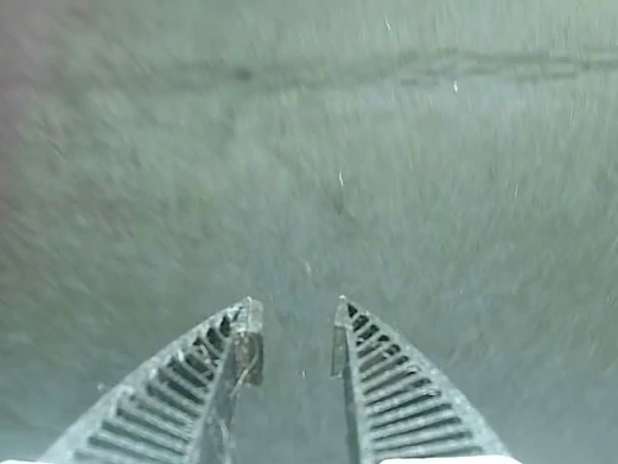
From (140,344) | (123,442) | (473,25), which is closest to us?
(123,442)

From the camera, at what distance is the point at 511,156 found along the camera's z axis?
236 mm

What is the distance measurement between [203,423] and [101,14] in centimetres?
18.0

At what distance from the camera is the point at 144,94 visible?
205 millimetres

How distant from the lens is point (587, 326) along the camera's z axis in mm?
220

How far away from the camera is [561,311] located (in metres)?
0.22

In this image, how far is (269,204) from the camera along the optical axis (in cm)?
20.5

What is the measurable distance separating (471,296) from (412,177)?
0.05m

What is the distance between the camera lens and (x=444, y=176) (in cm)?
22.5

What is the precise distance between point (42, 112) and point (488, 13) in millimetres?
200

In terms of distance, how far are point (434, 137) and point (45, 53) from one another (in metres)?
0.16

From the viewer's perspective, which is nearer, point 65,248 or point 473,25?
point 65,248

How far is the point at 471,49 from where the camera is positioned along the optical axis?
9.73 inches

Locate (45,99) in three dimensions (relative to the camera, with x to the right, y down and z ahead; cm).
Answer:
(-9.7, -4.9, 19.5)

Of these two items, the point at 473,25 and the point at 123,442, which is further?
the point at 473,25

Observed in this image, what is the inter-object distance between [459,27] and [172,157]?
0.474 feet

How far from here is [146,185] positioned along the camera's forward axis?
195 mm

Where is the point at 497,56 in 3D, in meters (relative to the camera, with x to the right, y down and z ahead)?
(0.085, -0.079, 0.249)

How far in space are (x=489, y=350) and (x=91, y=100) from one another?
0.18m

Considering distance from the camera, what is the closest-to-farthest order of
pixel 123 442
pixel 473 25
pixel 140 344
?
pixel 123 442 → pixel 140 344 → pixel 473 25

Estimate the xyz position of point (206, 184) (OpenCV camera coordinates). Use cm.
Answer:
(-3.8, -1.8, 20.1)

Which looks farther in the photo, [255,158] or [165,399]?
[255,158]

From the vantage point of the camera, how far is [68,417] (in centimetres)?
16.9
